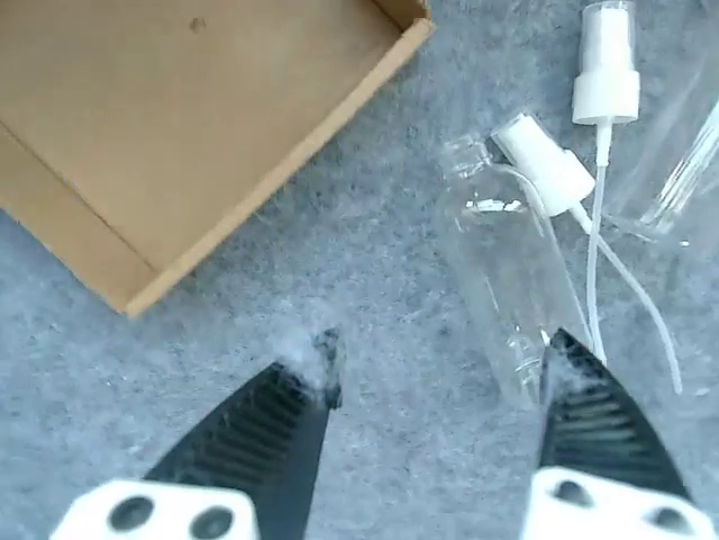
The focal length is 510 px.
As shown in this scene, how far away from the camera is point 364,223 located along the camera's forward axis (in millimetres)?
223

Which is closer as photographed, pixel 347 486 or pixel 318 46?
pixel 318 46

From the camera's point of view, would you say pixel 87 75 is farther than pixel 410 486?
No

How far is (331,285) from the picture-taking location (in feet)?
0.754

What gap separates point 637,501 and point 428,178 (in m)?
0.162

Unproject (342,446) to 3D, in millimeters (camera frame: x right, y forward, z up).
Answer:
(-8, 248, -87)

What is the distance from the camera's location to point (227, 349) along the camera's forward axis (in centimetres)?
23.9

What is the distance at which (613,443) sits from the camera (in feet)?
0.282

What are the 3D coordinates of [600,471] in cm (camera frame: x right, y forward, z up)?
(3.9, 8.2, -3.3)

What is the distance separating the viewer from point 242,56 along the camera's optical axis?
20.9 cm

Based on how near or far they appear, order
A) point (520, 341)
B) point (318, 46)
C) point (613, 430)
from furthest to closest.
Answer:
point (520, 341) > point (318, 46) > point (613, 430)

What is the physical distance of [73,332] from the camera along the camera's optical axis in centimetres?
24.1

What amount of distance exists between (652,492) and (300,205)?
174mm

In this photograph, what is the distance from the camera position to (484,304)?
228 millimetres

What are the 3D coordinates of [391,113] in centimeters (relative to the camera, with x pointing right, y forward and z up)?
(1.4, 21.2, 6.5)

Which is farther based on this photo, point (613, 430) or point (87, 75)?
point (87, 75)

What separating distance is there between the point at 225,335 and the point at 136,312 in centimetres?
5.2

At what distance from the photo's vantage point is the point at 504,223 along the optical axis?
0.720 ft

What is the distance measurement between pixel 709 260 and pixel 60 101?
286mm

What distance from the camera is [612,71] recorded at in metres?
0.187

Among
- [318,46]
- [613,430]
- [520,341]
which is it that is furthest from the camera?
[520,341]

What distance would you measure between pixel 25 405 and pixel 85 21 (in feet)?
0.598

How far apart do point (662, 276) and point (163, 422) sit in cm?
24.0
